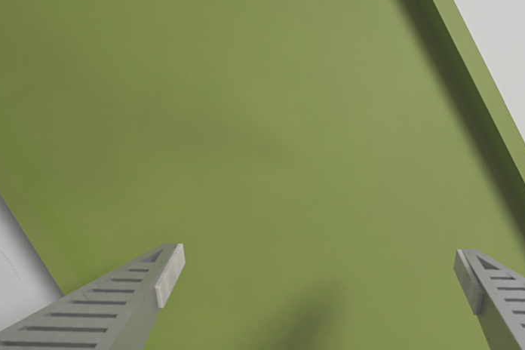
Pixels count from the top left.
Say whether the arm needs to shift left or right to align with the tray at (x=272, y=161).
I'm going with left.
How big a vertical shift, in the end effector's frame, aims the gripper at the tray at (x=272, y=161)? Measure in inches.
A correction of 0.4 inches up.
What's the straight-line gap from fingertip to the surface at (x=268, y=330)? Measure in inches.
About 2.3 inches.
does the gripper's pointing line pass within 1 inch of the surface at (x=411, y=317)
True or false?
false
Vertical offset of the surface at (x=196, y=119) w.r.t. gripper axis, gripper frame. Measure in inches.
Nudge it 1.0 inches up.
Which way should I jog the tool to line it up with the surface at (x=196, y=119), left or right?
Left, that's it.
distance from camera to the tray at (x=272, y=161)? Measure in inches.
Maybe 6.3 inches.
